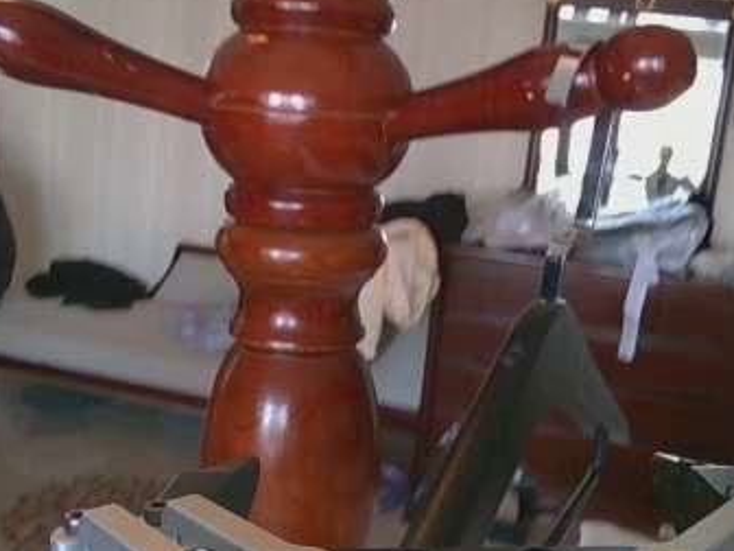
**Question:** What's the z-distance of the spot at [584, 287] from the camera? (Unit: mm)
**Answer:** 2874 millimeters, roughly.

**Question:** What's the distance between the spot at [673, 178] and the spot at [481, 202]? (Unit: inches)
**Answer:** Around 29.5 inches, point to point.

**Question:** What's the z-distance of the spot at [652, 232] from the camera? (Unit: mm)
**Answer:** That's 2841 millimeters.

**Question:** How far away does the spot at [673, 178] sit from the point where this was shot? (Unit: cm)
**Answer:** I'd say 317.0 centimeters.

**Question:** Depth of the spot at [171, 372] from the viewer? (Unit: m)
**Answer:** The depth is 3.089 meters.

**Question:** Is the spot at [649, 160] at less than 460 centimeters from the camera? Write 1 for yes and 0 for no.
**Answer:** 1

